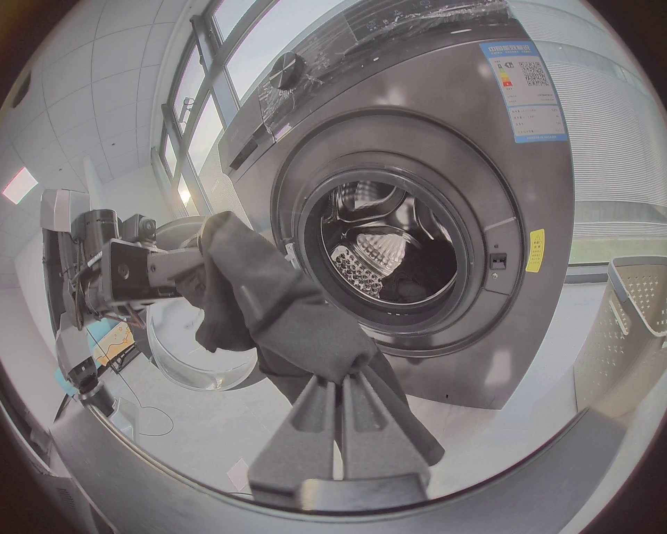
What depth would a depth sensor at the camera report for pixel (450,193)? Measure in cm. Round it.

About 18 centimetres.

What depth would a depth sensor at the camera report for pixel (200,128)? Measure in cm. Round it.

About 137 centimetres.

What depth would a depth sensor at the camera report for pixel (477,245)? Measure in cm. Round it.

About 19 centimetres.

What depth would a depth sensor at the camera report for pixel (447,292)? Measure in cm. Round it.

About 30 centimetres.

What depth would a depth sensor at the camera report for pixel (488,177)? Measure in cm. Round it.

About 14 centimetres.

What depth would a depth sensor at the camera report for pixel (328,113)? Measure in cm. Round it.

About 19 centimetres.

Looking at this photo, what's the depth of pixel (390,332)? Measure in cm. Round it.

About 36 centimetres.

